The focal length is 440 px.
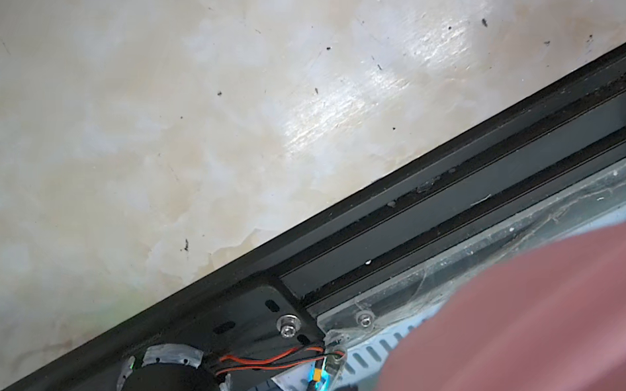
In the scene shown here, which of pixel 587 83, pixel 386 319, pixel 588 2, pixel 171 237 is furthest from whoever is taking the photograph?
pixel 386 319

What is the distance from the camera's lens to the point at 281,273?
0.961 ft

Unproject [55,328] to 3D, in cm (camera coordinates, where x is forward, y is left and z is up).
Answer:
(31.6, 16.2, -7.8)

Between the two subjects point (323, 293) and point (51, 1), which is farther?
point (323, 293)

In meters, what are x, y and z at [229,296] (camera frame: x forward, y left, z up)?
(0.299, 0.051, -0.059)

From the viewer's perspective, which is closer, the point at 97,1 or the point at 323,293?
the point at 97,1

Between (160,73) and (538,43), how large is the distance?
18.9 centimetres

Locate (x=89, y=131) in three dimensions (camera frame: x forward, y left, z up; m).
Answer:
(0.241, 0.112, 0.032)

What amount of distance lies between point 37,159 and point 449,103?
21.8 cm

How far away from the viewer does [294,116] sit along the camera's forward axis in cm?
23.3

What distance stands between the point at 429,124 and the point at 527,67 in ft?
0.189

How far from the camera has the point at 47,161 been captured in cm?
25.1

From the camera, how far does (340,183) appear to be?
10.01 inches

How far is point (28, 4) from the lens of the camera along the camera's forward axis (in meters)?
0.210

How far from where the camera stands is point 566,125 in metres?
0.229

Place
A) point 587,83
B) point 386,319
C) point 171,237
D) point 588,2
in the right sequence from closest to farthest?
point 588,2
point 587,83
point 171,237
point 386,319

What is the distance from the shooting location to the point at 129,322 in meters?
0.285

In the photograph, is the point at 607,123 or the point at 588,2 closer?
the point at 588,2

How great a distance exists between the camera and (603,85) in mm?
223

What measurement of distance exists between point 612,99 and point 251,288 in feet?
0.776

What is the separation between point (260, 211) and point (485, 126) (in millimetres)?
136

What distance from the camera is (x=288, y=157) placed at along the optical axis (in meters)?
0.246

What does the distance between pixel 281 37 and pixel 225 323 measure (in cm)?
18.1
